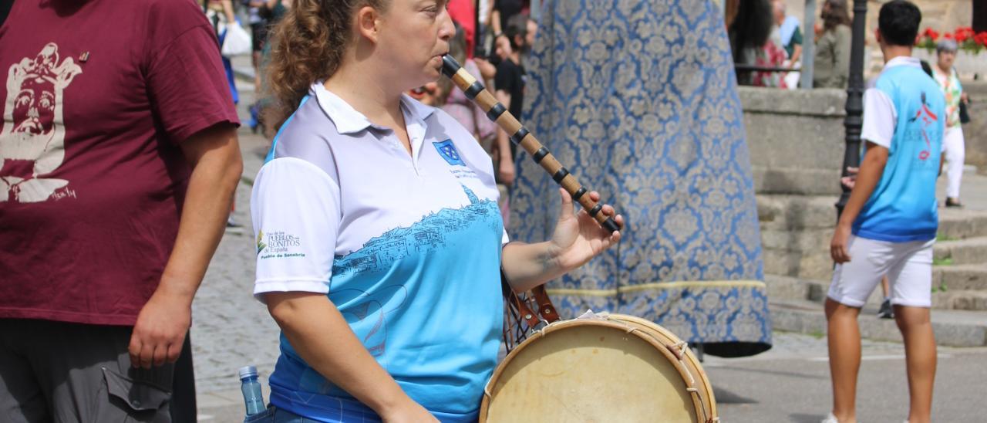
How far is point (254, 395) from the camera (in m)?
5.255
